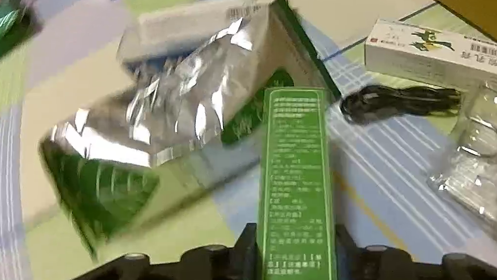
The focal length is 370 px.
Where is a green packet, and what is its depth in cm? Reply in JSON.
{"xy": [149, 149], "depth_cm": 18.7}
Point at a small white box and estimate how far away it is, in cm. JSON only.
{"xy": [409, 51], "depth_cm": 24.8}
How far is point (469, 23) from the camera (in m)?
0.303
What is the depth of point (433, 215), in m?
0.200
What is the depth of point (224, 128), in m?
0.197
